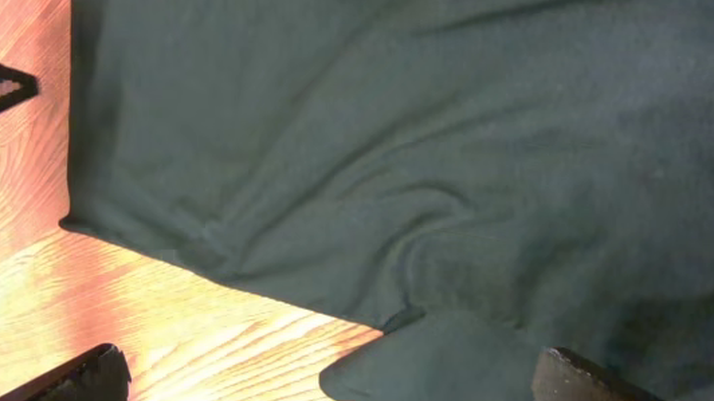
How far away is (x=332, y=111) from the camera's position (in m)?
0.31

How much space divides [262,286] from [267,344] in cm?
5.2

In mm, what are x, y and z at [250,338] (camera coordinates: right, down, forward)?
(-92, 119, 367)

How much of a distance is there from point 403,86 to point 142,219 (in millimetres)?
280

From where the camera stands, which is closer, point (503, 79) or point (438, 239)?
point (503, 79)

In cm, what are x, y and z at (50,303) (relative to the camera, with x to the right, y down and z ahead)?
(-37.1, 12.5, 49.7)

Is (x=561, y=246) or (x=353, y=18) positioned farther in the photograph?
(x=353, y=18)

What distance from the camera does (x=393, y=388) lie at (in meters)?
0.31

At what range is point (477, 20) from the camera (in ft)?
0.87

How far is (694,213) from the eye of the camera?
0.755 feet

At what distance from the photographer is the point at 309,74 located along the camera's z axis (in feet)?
1.04

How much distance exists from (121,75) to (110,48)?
1.17 inches

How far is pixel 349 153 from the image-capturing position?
1.012 ft

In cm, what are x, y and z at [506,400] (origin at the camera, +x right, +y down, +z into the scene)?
(9.5, 12.7, 27.9)

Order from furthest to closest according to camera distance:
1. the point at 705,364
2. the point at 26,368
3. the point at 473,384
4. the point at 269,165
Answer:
the point at 26,368
the point at 269,165
the point at 473,384
the point at 705,364

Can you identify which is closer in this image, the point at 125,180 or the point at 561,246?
the point at 561,246

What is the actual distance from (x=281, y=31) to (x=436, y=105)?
13.2cm

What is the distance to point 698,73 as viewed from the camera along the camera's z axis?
0.22m

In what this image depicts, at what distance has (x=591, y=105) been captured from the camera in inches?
9.63

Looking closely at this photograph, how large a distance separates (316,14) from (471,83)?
122 mm

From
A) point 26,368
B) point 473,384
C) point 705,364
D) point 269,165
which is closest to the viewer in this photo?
point 705,364

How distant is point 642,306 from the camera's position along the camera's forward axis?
0.24 meters

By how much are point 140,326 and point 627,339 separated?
0.42 metres
